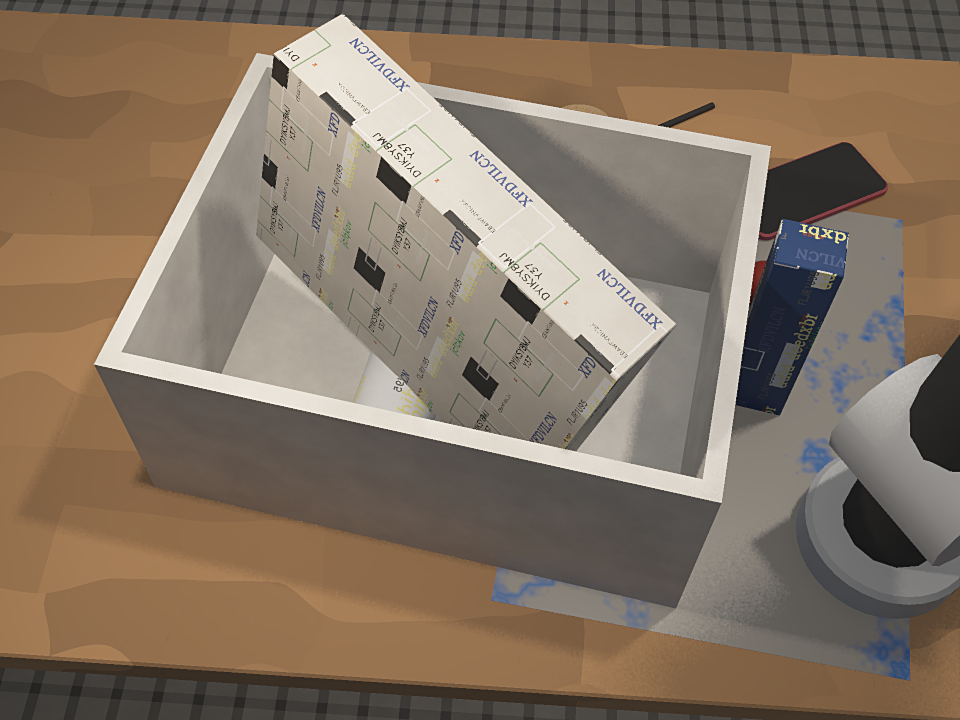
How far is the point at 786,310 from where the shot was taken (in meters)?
0.788

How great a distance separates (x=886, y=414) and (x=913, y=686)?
0.209 m

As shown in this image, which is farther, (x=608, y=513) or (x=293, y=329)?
(x=293, y=329)

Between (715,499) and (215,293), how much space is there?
41.5 cm

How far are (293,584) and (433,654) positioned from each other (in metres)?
0.115

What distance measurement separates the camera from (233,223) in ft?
2.836

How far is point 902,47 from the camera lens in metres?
2.340

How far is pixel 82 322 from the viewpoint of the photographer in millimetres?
938

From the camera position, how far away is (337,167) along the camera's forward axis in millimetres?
712

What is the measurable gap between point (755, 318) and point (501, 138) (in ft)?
0.783

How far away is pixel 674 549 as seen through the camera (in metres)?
0.728

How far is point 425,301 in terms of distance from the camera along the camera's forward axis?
0.735m

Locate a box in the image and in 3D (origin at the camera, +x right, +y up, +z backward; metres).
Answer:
[441, 250], at (-0.024, 0.067, -0.684)

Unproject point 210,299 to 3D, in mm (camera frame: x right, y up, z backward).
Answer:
(-205, 46, -850)

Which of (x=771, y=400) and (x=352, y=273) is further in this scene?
(x=771, y=400)

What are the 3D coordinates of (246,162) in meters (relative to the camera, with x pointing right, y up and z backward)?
(-0.180, 0.153, -0.865)

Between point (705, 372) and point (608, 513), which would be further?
point (705, 372)

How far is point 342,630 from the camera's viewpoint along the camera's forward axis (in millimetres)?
793
